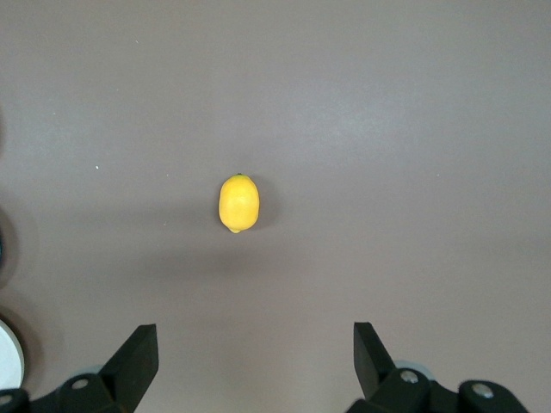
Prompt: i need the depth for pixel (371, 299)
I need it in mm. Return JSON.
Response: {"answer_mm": 572}

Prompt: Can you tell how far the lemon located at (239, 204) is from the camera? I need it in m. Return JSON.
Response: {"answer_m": 0.487}

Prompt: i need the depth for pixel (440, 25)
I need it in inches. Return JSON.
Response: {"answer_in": 19.7}

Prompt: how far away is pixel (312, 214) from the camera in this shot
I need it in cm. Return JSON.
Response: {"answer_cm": 55.1}

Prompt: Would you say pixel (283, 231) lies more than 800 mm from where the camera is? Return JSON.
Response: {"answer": false}

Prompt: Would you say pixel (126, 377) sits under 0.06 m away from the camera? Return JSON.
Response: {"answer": false}

